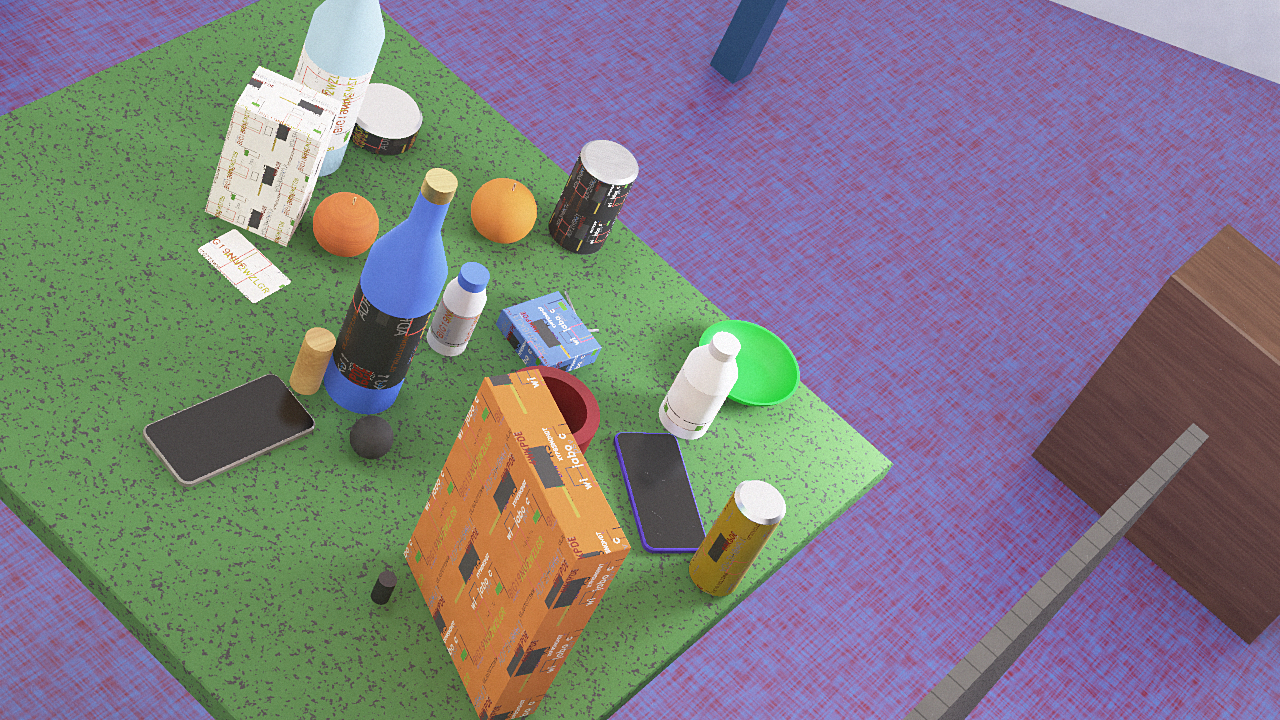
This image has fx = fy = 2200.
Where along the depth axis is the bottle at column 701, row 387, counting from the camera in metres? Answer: About 2.25m.
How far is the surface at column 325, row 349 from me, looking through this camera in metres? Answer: About 2.13m.
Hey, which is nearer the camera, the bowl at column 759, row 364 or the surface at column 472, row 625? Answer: The surface at column 472, row 625.
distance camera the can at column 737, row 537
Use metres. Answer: About 2.12m.
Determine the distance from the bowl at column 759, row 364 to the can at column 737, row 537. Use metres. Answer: About 0.34m.
